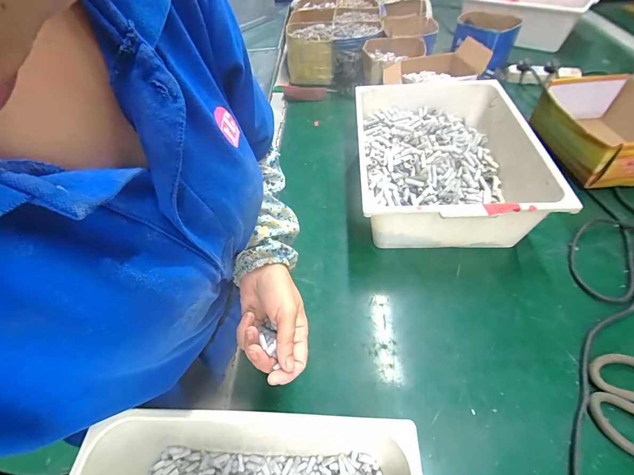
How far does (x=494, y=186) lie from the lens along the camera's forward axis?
561 mm

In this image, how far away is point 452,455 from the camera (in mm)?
340

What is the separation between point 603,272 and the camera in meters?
0.45

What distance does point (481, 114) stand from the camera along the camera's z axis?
66.3cm

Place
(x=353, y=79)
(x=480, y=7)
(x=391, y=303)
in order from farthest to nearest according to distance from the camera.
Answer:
(x=480, y=7)
(x=353, y=79)
(x=391, y=303)

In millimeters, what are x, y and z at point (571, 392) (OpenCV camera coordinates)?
(303, 184, 364)

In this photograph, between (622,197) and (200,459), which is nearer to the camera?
(200,459)

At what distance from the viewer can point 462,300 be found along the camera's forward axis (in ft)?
1.47

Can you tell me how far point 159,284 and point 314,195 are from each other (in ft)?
1.50

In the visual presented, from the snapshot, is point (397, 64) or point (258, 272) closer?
point (258, 272)

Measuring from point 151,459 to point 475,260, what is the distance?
1.640 ft

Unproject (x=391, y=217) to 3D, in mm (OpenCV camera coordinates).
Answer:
(107, -29, 438)

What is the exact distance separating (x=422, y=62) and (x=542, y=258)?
0.57 metres

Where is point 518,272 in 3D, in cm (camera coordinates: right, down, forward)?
(30.9, 5.4, 47.0)

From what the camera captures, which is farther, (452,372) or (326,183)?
(326,183)

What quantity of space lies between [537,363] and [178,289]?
0.43 meters

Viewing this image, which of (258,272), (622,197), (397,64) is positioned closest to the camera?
(258,272)

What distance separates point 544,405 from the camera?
1.162 feet

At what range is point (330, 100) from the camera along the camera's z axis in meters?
0.84

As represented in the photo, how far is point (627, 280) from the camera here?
1.429ft

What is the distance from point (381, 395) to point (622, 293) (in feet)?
1.21

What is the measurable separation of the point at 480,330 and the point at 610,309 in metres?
0.18

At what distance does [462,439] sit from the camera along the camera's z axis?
0.35 m
